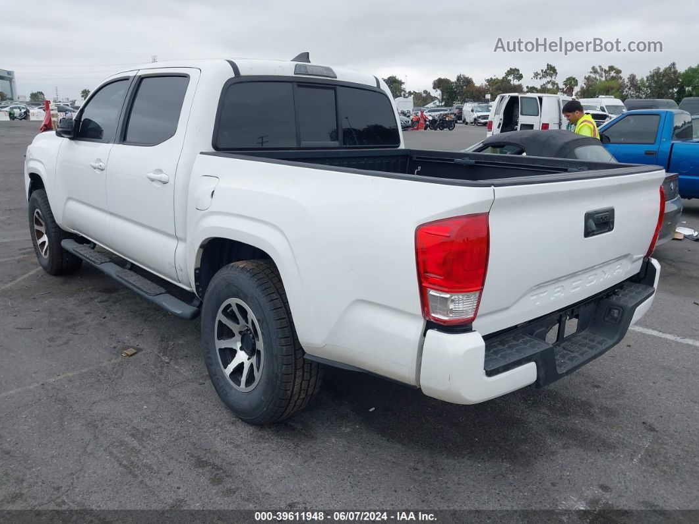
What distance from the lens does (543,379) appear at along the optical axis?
8.23 ft

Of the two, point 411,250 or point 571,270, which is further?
point 571,270

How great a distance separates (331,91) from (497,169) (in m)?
1.33

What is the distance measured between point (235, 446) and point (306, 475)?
46 centimetres

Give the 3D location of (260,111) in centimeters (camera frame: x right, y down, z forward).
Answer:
(-59, -100, 369)

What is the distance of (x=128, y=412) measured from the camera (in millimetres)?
3250

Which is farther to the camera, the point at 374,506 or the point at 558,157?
the point at 558,157

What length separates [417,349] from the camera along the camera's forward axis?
2.25 metres

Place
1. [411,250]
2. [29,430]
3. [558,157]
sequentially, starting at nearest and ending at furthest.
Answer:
[411,250] → [29,430] → [558,157]

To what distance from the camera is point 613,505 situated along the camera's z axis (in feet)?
8.38

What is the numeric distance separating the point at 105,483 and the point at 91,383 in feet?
3.69

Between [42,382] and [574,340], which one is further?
[42,382]

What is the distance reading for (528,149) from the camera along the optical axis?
6457mm

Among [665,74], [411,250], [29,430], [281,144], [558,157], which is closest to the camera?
[411,250]

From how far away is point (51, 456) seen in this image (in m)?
2.83

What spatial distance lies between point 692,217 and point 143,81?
30.8 ft

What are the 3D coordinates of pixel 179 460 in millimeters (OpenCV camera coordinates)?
(-856, 996, 2807)

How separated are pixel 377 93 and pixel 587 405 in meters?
2.78

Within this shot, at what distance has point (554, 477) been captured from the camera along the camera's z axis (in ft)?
8.98

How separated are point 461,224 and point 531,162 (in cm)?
190

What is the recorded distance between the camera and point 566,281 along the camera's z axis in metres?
2.66

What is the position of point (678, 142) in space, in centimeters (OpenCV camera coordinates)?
(529, -193, 898)

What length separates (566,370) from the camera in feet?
8.66
